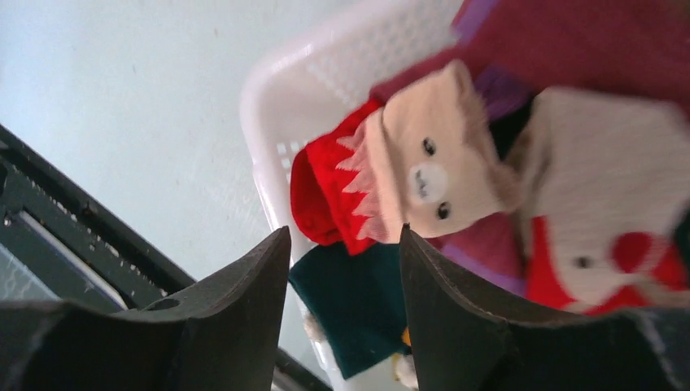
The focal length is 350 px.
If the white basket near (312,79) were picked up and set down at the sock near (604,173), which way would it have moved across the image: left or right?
right
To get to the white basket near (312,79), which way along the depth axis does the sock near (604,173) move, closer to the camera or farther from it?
farther
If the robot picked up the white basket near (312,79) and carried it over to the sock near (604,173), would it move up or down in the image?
down
